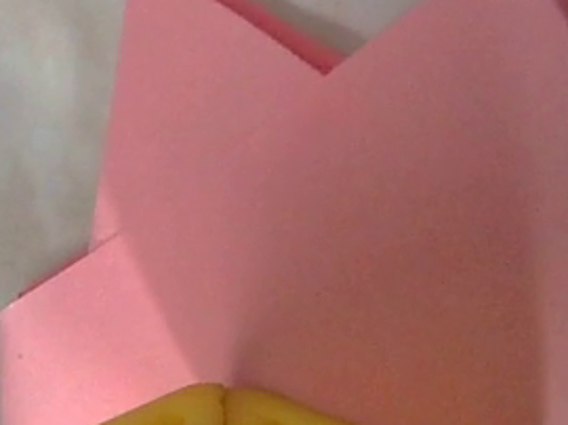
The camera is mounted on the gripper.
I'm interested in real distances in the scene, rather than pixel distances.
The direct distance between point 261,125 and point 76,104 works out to 3.3 cm.
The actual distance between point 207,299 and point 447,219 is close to 3.4 cm.
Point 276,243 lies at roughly 8.4 cm from the camera.
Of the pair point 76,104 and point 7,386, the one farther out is point 7,386.
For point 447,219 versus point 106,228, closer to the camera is point 447,219.
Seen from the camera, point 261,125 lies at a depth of 8.1 cm.
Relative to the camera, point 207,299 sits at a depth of 9.4 cm.
